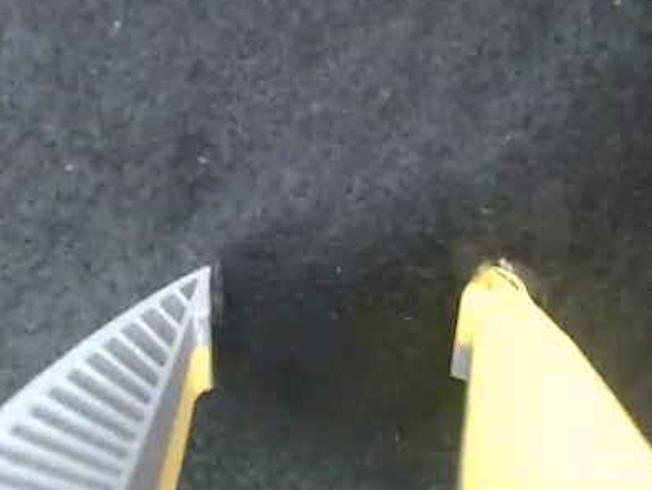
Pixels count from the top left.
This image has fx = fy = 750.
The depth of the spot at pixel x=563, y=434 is 9.2 centimetres.
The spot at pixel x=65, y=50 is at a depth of 11.2 centimetres.
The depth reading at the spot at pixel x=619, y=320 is 13.4 centimetres.
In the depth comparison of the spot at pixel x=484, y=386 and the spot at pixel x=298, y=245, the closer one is the spot at pixel x=484, y=386.
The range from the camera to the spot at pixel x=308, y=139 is 11.9 centimetres.
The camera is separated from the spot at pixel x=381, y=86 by 11.7 centimetres.
